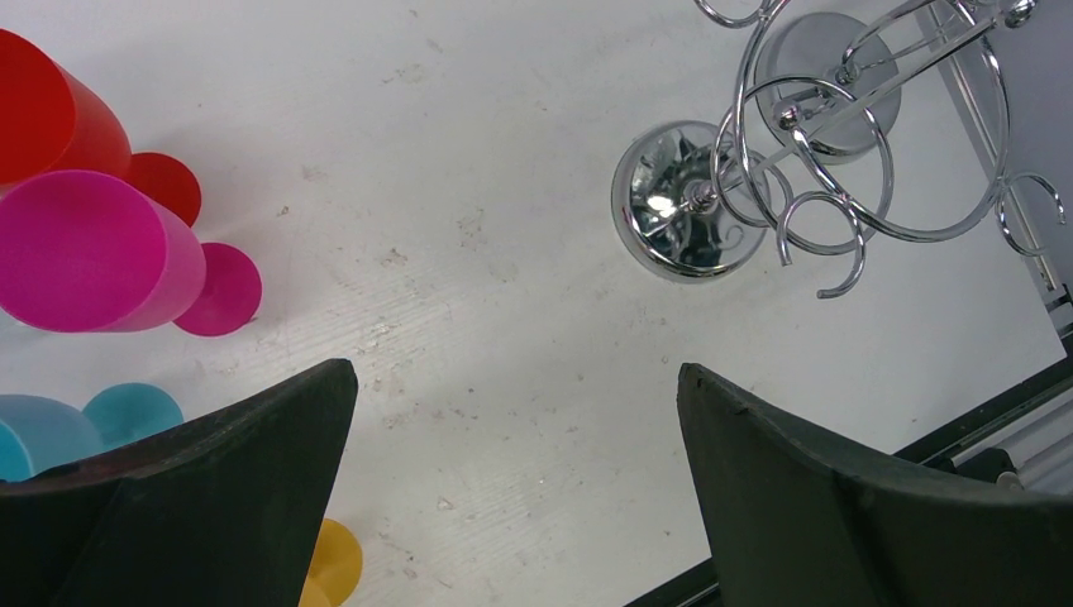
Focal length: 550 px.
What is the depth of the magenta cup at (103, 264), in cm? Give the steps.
Real size ≈ 7.9 cm
Edges: (103, 173), (103, 330)
Size in the image = 330 - 173 = 157 px
Depth = focal length * real size / size in the image = 550 * 7.9 / 157 = 27.7 cm
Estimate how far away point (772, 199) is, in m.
0.52
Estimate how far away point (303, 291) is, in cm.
44.1
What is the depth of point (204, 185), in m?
0.43
